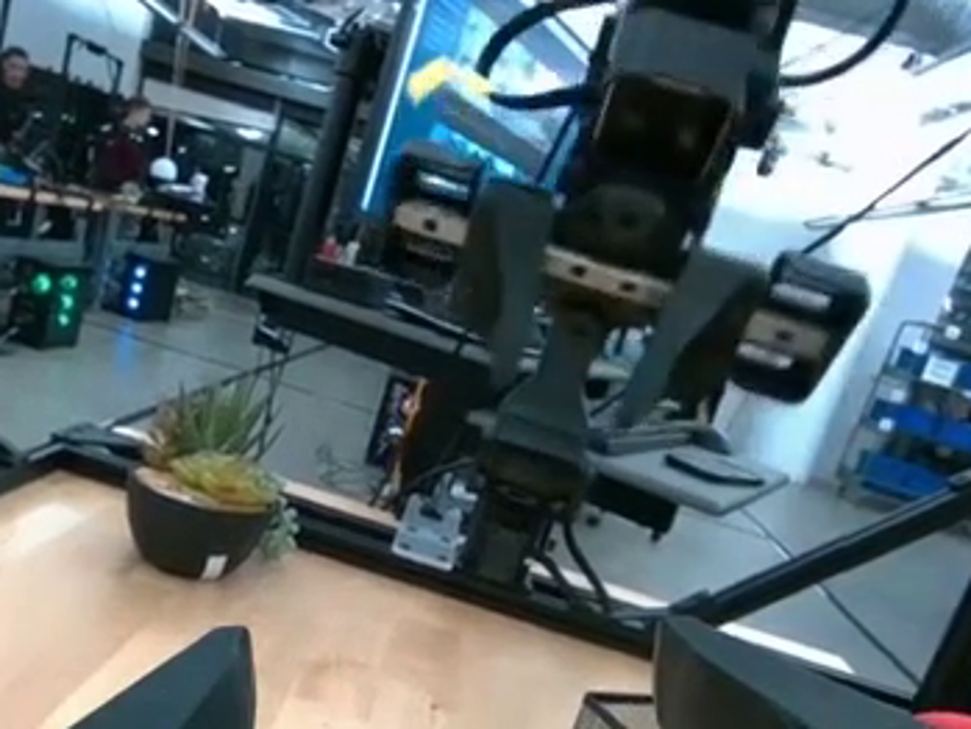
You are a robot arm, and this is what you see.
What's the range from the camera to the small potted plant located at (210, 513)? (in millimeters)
577 mm

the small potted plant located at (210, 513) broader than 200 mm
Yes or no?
no

